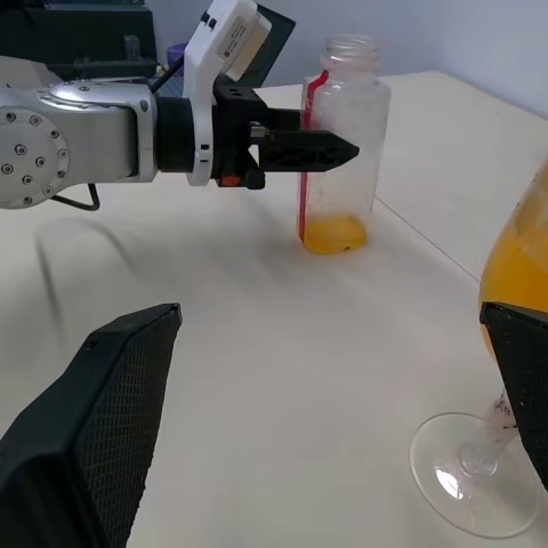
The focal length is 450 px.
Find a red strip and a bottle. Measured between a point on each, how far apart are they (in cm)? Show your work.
Red strip: pixel (321, 80), depth ≈ 29.7 cm
Bottle: pixel (346, 102), depth ≈ 29.8 cm
Gap across the image ≈ 2.2 cm
Depth gap = 29.8 - 29.7 = 0.1 cm
Straight-line distance = √(gap across the image² + depth gap²) = √(2.2² + 0.1²) = 2.2 cm
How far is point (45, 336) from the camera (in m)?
0.29
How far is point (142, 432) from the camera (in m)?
0.08
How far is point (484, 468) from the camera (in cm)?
24.2
